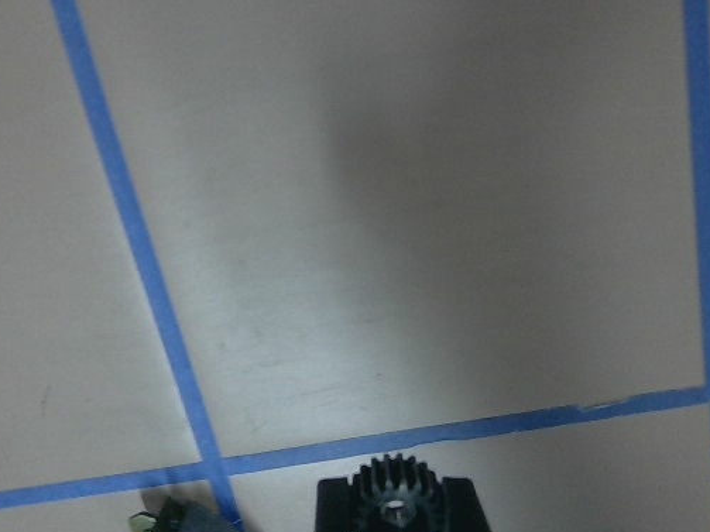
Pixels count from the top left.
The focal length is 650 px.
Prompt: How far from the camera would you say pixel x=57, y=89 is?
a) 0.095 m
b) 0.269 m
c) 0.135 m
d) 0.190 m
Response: b)

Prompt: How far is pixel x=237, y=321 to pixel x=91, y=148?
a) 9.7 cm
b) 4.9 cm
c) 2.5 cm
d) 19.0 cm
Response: a)

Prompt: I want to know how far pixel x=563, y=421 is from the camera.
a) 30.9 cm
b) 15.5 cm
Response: a)

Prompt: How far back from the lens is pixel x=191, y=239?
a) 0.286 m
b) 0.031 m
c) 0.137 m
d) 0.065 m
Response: a)

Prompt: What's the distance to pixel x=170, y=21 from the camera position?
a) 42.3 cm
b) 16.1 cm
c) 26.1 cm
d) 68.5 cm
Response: c)

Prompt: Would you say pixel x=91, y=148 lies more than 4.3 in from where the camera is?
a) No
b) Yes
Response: b)

